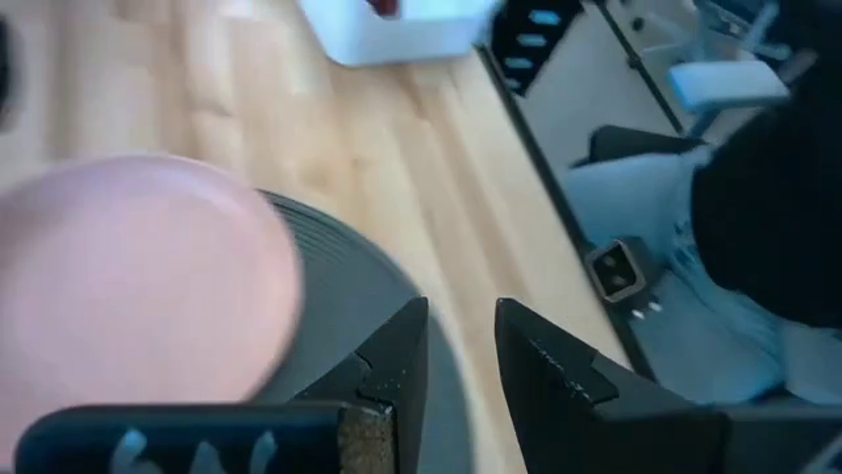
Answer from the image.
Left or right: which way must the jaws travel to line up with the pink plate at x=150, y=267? The pink plate lies to the gripper's left.
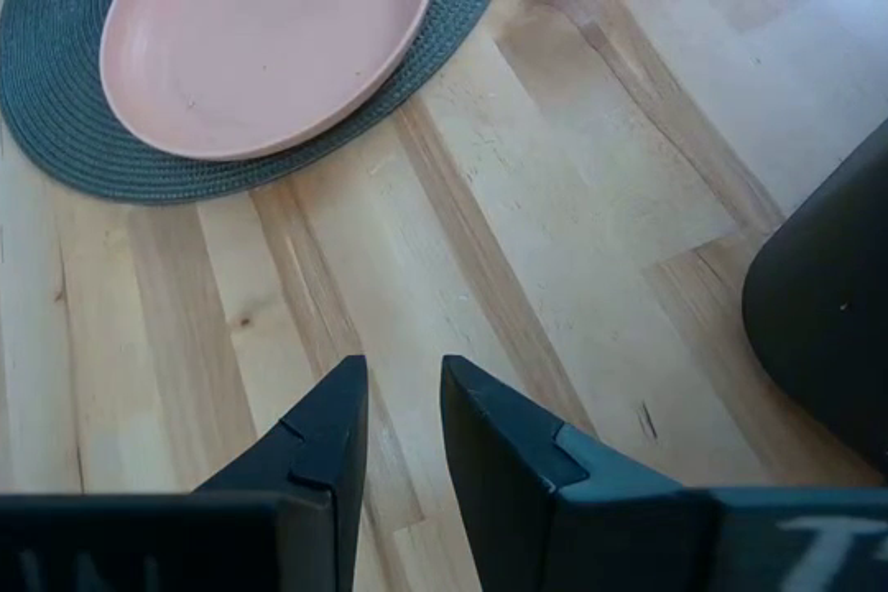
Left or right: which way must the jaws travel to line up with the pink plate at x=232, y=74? The pink plate lies to the gripper's left.
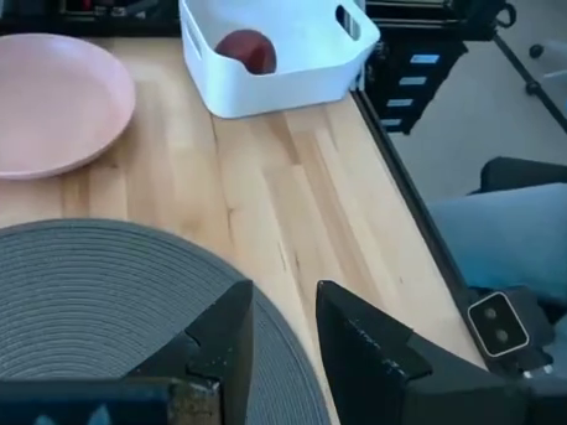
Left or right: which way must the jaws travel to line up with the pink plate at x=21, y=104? The pink plate lies to the gripper's left.
